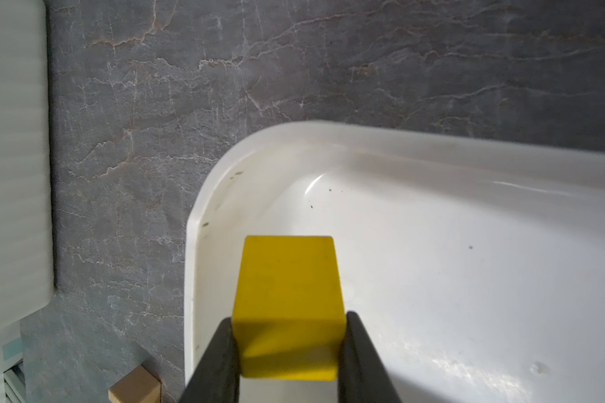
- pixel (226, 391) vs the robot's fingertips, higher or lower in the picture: lower
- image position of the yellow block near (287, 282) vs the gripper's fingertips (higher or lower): higher
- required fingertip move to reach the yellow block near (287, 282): 0.0 cm right, 2.0 cm up, 0.4 cm forward
